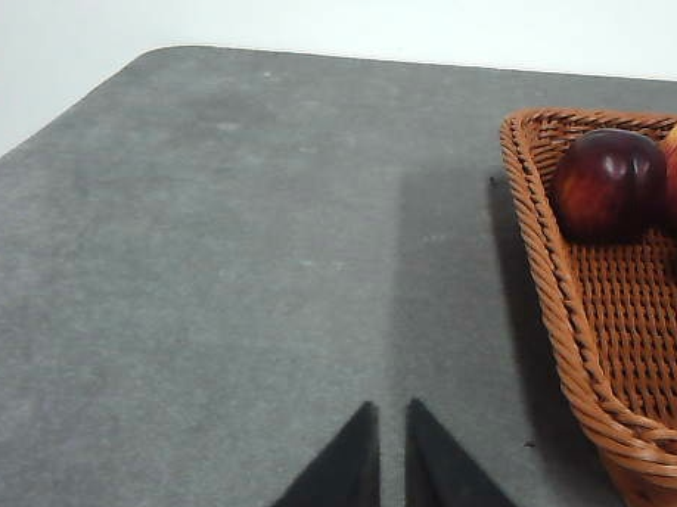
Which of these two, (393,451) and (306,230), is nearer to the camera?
(393,451)

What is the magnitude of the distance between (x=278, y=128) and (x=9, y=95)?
378mm

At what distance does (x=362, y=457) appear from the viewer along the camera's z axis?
9.8cm

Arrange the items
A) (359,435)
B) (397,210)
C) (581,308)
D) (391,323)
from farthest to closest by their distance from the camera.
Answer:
(397,210)
(391,323)
(581,308)
(359,435)

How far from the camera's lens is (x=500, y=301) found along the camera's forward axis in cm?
34.9

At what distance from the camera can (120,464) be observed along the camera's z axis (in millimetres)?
259

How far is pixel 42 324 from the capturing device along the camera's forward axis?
12.95 inches

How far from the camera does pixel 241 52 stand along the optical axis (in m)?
0.722

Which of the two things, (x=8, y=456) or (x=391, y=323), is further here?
(x=391, y=323)

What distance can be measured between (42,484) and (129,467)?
29 mm

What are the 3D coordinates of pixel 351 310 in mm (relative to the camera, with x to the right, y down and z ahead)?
(7, 29, 341)

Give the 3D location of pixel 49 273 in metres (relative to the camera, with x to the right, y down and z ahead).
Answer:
(-0.150, 0.011, 0.365)

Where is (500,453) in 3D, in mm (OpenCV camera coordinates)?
(65, 80, 262)

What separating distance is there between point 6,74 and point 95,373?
1.840 feet

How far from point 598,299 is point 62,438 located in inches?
9.95

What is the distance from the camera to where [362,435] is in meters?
0.106

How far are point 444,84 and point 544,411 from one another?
0.441 metres

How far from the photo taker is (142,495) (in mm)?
247

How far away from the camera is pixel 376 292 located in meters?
0.355

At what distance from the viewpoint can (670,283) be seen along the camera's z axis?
0.349 m

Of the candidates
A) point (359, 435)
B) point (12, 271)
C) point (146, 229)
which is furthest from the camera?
point (146, 229)

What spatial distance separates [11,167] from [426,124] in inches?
12.26

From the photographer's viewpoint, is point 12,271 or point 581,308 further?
point 12,271
